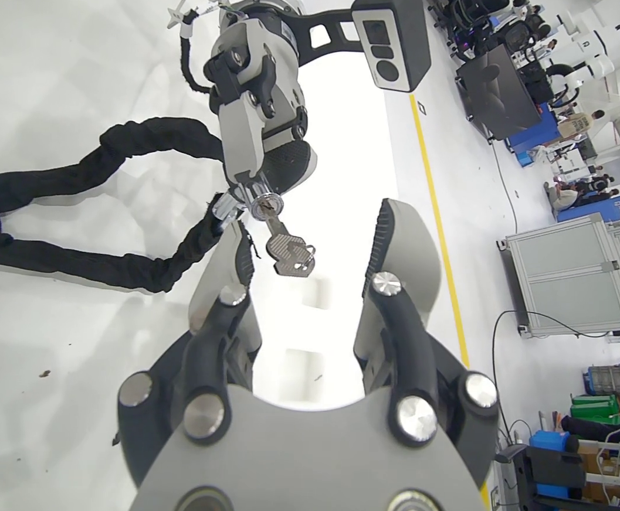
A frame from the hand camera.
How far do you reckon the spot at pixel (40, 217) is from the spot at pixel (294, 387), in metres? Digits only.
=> 0.274
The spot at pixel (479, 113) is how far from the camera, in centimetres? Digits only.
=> 334.6
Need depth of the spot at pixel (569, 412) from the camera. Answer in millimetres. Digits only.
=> 3189
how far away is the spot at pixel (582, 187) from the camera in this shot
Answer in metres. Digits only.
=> 4.475
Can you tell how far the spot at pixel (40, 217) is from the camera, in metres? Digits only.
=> 0.226
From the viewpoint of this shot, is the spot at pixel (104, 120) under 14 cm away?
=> no
